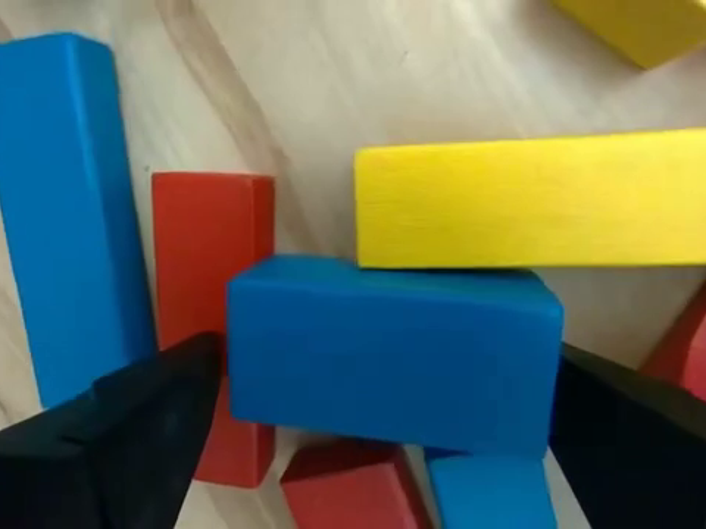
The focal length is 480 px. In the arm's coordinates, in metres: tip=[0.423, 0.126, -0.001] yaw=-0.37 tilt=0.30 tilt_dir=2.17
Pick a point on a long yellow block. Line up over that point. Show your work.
Long yellow block: at (572, 202)
Where the gripper would land: (379, 348)
Offset right in the image ≈ 0.035 m
Offset up in the image ≈ 0.035 m
Image right, in the arm's axes = (cos(yaw), sin(yaw)) = (cos(-0.37), sin(-0.37)) = (0.932, -0.362)
Image up, in the arm's axes = (-sin(yaw), cos(yaw)) = (0.362, 0.932)
Move = offset right × image right + offset up × image up = 0.035 × (0.932, -0.362) + 0.035 × (0.362, 0.932) = (0.045, 0.020) m
Target = tip + move = (0.423, 0.126) + (0.045, 0.020) = (0.468, 0.146) m
Length of the move = √(0.045² + 0.020²) = 0.049 m
Already lined up (within 0.02 m)? 0.049 ≥ 0.02, so no
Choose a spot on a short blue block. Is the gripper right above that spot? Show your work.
Short blue block: at (394, 353)
Where the gripper would land: (379, 348)
Offset right in the image ≈ 0.006 m
Offset up in the image ≈ 0.009 m
Image right, in the arm's axes = (cos(yaw), sin(yaw)) = (cos(-0.37), sin(-0.37)) = (0.932, -0.362)
Image up, in the arm's axes = (-sin(yaw), cos(yaw)) = (0.362, 0.932)
Move = offset right × image right + offset up × image up = 0.006 × (0.932, -0.362) + 0.009 × (0.362, 0.932) = (0.009, 0.006) m
Target = tip + move = (0.423, 0.126) + (0.009, 0.006) = (0.432, 0.132) m
Length of the move = √(0.009² + 0.006²) = 0.011 m
Lined up (within 0.02 m)? 0.011 < 0.02, so yes
